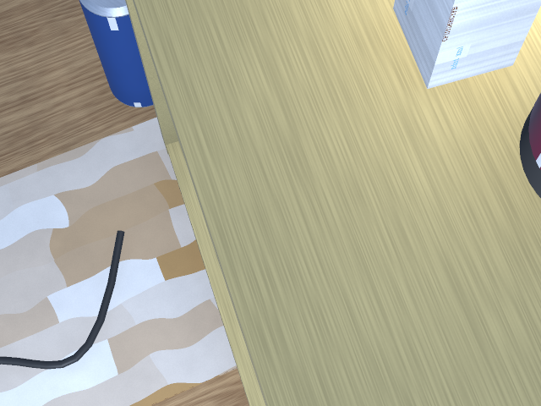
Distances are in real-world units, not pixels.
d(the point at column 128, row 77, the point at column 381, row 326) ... 38.2 cm.
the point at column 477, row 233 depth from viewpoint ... 35.3 cm.
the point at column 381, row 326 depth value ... 33.8 cm.
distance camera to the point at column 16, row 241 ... 66.5 cm.
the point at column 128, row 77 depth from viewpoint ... 66.0 cm.
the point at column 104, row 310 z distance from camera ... 63.8 cm.
